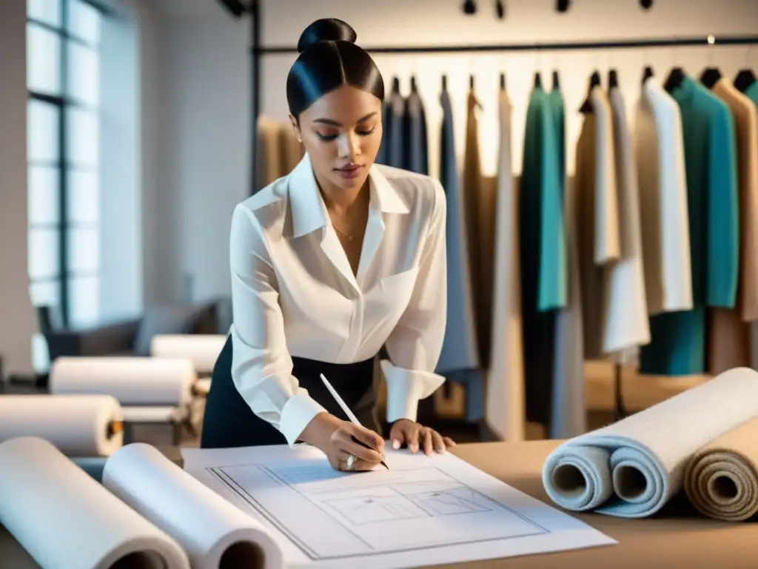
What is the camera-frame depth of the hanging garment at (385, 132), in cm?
312.1
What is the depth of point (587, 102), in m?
2.980
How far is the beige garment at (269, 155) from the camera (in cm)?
328.9
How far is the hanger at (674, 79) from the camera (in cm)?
306.4
